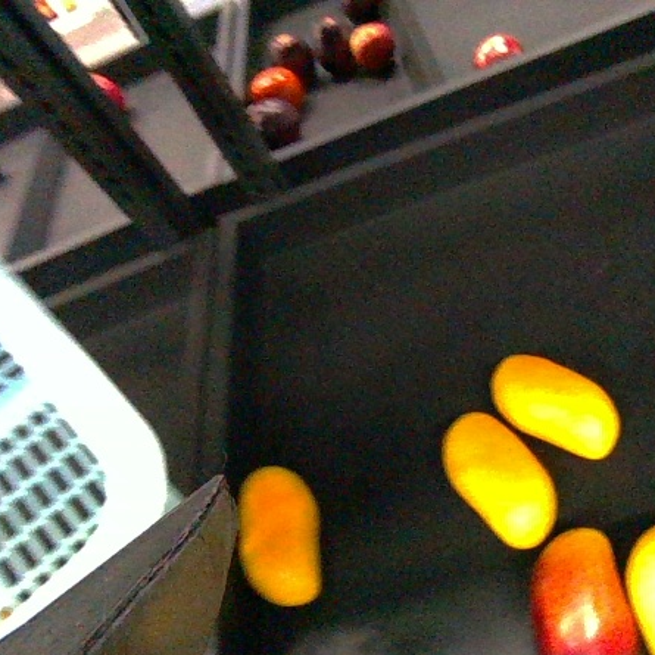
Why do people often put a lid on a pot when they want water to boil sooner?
A lid traps heat and steam, so the water heats up faster.
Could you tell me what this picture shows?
Several smooth, oblong fruits that look like mangoes lie in a dark bin next to a white plastic basket, with more round and dark produce in the blurry background.
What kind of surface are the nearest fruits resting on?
A dark, black bin or tray
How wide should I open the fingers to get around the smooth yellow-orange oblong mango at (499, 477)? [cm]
About 6.4cm.
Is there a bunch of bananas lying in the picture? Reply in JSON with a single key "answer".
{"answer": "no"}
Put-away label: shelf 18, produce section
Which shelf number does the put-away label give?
The label gives shelf 18.
